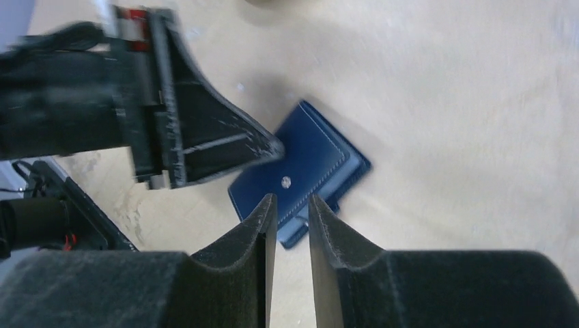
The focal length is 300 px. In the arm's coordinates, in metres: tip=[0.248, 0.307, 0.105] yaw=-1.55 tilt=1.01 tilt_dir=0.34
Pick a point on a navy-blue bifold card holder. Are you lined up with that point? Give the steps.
Navy-blue bifold card holder: at (324, 165)
Spot straight below the gripper: (343, 192)
Gap right in the picture ≈ -0.010 m
Gap up in the picture ≈ 0.020 m
Picture right, in the arm's axes = (cos(yaw), sin(yaw)) = (cos(-1.55), sin(-1.55)) = (0.021, -1.000)
Picture up, in the arm's axes = (-sin(yaw), cos(yaw)) = (1.000, 0.021)
Move = gap right × picture right + gap up × picture up = -0.010 × (0.021, -1.000) + 0.020 × (1.000, 0.021) = (0.020, 0.010) m
New position = tip + move = (0.248, 0.307) + (0.020, 0.010) = (0.268, 0.317) m
Distance to move = √(0.020² + 0.010²) = 0.022 m
Lined up (within 0.02 m)? 0.022 ≥ 0.02, so no
